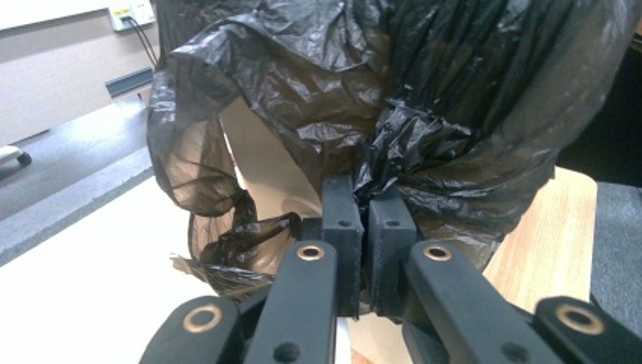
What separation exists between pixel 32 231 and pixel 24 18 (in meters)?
0.78

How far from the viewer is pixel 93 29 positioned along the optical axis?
127.2 cm

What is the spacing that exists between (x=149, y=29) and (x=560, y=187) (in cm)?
160.2

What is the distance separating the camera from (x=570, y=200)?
18.18 inches

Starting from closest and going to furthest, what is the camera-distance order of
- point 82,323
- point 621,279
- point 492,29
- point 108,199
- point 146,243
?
point 492,29, point 82,323, point 146,243, point 621,279, point 108,199

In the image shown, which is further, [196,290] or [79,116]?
[79,116]

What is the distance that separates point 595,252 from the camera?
116.9 cm

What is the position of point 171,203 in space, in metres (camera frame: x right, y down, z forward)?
(-0.223, 0.032, 0.489)

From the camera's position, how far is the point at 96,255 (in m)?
0.42

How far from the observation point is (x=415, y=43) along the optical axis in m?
0.11

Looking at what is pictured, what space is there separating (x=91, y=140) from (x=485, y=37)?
7.107 feet

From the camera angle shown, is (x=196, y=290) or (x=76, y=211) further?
(x=76, y=211)

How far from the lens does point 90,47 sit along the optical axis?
1288 millimetres

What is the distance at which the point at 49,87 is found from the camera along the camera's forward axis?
123.2cm

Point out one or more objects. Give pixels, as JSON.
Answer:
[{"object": "black bag", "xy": [423, 114]}]

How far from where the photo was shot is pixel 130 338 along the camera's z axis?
13.08 inches

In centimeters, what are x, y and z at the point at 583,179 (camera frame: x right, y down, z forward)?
(39.9, -0.4, 49.6)

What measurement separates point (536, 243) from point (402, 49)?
0.41 meters
